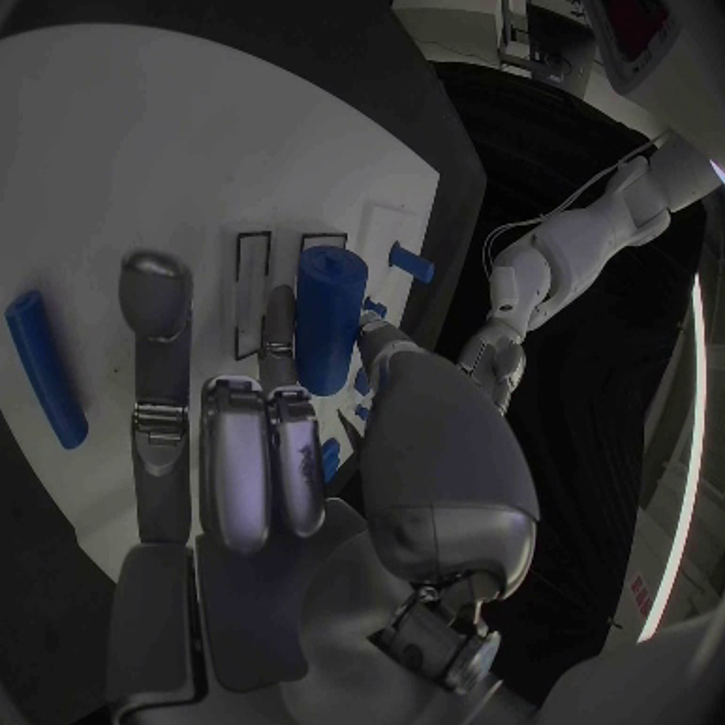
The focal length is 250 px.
### What's the z-distance of the spot at (284, 115) from the camera? Answer in millimetres. Use a full sentence.
The spot at (284, 115) is at a depth of 101 millimetres.

### which is deeper the spot at (295, 218) or the spot at (267, 138)
Use a full sentence.
Given the spot at (295, 218) and the spot at (267, 138), the farther one from the lens is the spot at (295, 218).

### what depth is the spot at (449, 138) at
Answer in millimetres. Use a full sentence.
Seen from the camera, the spot at (449, 138) lies at a depth of 281 millimetres.

### Which is closer to where the photo was taken from, the spot at (297, 156) or the spot at (438, 277)? Use a full sentence.
For the spot at (297, 156) versus the spot at (438, 277), closer to the camera is the spot at (297, 156).

